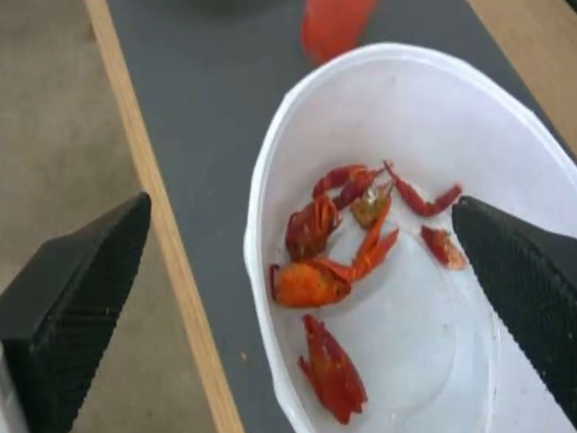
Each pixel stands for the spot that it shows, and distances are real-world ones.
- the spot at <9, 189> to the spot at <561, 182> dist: 124.7 centimetres
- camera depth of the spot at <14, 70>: 111.5 centimetres
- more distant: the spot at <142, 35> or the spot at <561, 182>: the spot at <142, 35>
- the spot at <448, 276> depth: 30.6 centimetres
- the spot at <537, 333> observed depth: 8.9 centimetres
